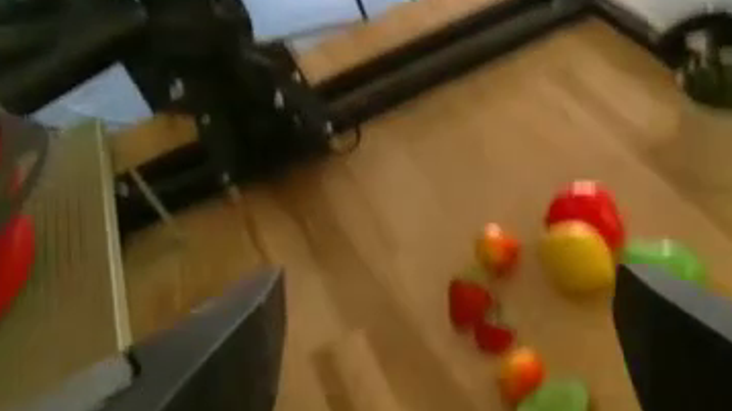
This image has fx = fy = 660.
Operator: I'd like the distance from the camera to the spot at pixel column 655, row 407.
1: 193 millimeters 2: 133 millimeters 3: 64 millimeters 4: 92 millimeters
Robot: 4: 92 millimeters
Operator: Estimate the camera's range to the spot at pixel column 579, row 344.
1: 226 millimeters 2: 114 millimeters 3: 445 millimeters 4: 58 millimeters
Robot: 3: 445 millimeters
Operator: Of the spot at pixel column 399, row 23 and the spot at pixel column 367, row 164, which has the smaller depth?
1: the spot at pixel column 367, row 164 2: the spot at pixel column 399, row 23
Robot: 1: the spot at pixel column 367, row 164
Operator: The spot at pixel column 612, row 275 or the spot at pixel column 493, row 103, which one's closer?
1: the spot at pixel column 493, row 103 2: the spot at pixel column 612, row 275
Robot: 2: the spot at pixel column 612, row 275
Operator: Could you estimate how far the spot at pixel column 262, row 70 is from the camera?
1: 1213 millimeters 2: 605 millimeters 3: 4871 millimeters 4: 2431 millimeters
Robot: 2: 605 millimeters
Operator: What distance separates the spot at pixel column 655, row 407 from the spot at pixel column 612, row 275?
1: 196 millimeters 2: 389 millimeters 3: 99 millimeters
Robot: 2: 389 millimeters
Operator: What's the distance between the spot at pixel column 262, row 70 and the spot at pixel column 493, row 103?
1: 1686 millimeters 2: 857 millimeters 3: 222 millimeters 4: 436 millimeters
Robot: 3: 222 millimeters
